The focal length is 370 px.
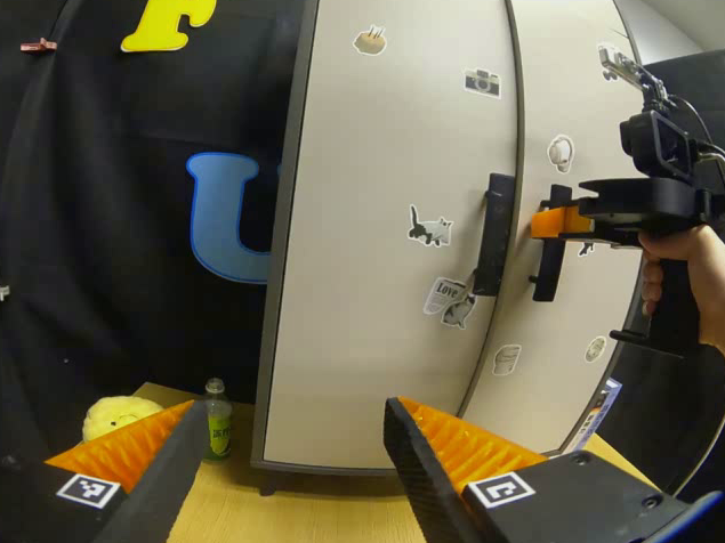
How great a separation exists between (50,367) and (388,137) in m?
1.054

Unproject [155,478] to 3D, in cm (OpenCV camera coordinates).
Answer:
(-5.7, 7.4, 8.1)

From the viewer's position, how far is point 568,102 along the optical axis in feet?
1.268

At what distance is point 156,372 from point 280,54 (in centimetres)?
95.2

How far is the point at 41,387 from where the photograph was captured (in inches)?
27.29

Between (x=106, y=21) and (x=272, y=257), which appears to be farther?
(x=106, y=21)

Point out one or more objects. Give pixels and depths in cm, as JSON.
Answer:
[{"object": "shoe cabinet", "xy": [386, 196], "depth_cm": 39.3}, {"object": "small bottle", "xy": [216, 404], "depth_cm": 55.6}, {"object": "yellow plush toy", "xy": [118, 414], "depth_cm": 49.6}]

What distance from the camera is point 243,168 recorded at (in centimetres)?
72.9

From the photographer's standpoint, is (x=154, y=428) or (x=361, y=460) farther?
(x=361, y=460)

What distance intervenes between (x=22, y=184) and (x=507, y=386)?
3.584 feet

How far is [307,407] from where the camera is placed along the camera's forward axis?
0.451 metres

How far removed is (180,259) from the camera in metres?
0.750

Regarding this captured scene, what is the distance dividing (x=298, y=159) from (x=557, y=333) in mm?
428

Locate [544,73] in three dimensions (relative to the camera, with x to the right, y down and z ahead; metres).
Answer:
(0.258, -0.280, 0.376)

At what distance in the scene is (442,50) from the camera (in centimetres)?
36.0

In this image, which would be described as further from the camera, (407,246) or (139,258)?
(139,258)

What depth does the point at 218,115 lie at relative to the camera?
0.691 metres

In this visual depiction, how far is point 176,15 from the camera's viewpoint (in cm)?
60.1
